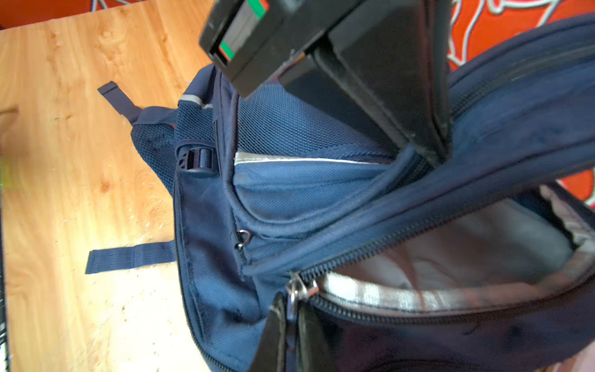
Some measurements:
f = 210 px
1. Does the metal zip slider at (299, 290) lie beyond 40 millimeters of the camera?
Yes
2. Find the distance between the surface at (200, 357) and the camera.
237 millimeters
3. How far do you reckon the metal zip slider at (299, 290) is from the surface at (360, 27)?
80 millimeters
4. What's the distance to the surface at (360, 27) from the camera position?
46 millimeters
